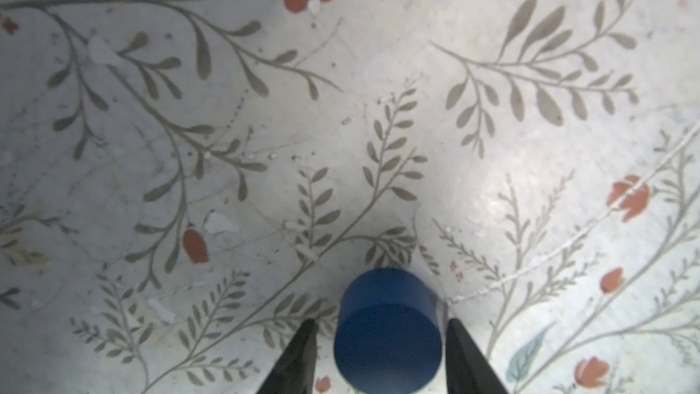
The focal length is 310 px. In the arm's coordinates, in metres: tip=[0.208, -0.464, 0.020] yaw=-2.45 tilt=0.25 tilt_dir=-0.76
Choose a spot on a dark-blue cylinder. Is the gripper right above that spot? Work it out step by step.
Dark-blue cylinder: at (386, 339)
Spot straight below the gripper: (376, 340)
Gap right in the image ~ 0.003 m
Gap up in the image ~ 0.007 m
Image right, in the arm's axes = (cos(yaw), sin(yaw)) = (cos(-2.45), sin(-2.45)) = (-0.770, -0.638)
Image up, in the arm's axes = (-sin(yaw), cos(yaw)) = (0.638, -0.770)
Move = gap right * image right + gap up * image up = 0.003 * (-0.770, -0.638) + 0.007 * (0.638, -0.770) = (0.002, -0.007) m
Goal = tip + move = (0.208, -0.464) + (0.002, -0.007) = (0.210, -0.471) m
Distance to move = sqrt(0.002**2 + (-0.007)**2) = 0.007 m
Lined up (within 0.02 m)? 0.007 < 0.02, so yes
